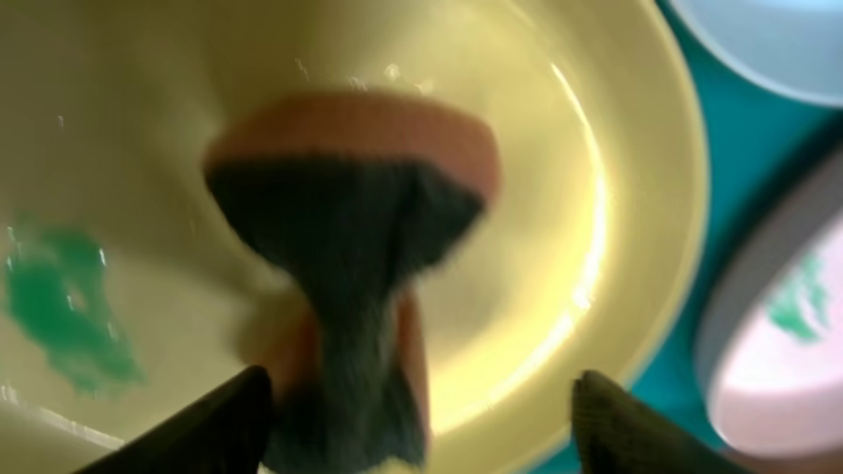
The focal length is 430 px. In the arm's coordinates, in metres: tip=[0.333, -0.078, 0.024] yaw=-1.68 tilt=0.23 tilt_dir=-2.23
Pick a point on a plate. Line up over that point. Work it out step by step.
Plate: pixel (551, 300)
Spot straight below the gripper: (416, 379)
Gap right in the picture ≈ 0.046 m
Gap up in the picture ≈ -0.007 m (as if seen from straight overhead; perspective puts the point's pixel above the landing spot)
Picture right, in the arm's axes = (cos(yaw), sin(yaw)) = (cos(-1.68), sin(-1.68)) = (-0.109, -0.994)
Picture up, in the arm's axes = (-sin(yaw), cos(yaw)) = (0.994, -0.109)
Move = gap right · picture right + gap up · picture up = 0.046 · (-0.109, -0.994) + (-0.007) · (0.994, -0.109) = (-0.012, -0.045) m
Target = tip + move = (0.333, -0.078) + (-0.012, -0.045) = (0.321, -0.123) m
Length of the move = √((-0.012)² + (-0.045)²) = 0.047 m
Lined up to begin with (within 0.02 m)? 0.047 ≥ 0.02, so no
